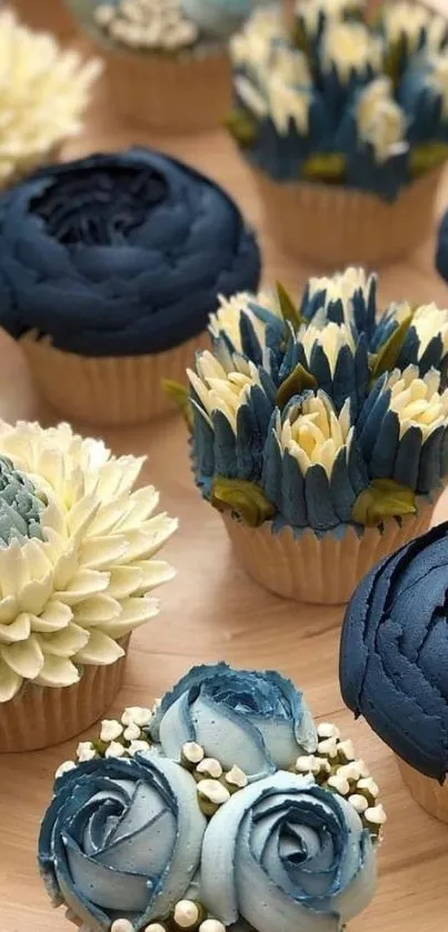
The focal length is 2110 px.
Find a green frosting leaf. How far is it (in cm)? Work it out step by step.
Pixel: (389, 350)
Opposite edges: (370, 383), (411, 314)
Span in the image = √((411 − 370)² + (383 − 314)²) = 80 px
Actual span ≈ 2.4 cm
Depth = focal length × actual span / span in the image = 2110 × 2.4 / 80 = 63.3 cm
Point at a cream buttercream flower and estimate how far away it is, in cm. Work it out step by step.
Pixel: (316, 432)
Opposite edges: (297, 461), (347, 400)
Span in the image = √((347 − 297)² + (461 − 400)²) = 79 px
Actual span ≈ 2.3 cm
Depth = focal length × actual span / span in the image = 2110 × 2.3 / 79 = 61.4 cm
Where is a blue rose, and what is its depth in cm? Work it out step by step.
Pixel: (236, 719)
Opposite edges: (159, 708), (315, 731)
Span in the image = √((315 − 159)² + (731 − 708)²) = 158 px
Actual span ≈ 4.2 cm
Depth = focal length × actual span / span in the image = 2110 × 4.2 / 158 = 56.1 cm
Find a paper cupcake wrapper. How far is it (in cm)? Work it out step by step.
Pixel: (318, 555)
Opposite edges: (242, 564), (427, 529)
Span in the image = √((427 − 242)² + (564 − 529)²) = 188 px
Actual span ≈ 5.9 cm
Depth = focal length × actual span / span in the image = 2110 × 5.9 / 188 = 66.2 cm
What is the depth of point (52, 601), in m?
0.598
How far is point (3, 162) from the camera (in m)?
0.781
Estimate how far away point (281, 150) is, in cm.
77.4
